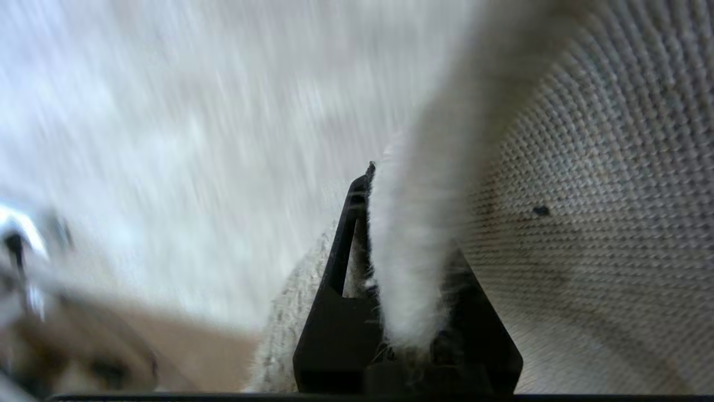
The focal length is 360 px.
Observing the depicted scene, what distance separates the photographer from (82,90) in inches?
12.74

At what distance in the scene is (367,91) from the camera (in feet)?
0.711

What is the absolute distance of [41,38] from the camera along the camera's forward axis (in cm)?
30.9

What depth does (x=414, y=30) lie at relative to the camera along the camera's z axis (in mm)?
189

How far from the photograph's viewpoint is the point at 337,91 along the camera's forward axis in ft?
0.742

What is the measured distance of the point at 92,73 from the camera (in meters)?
0.308

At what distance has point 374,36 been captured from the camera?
0.199 metres

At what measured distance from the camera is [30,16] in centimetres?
29.9
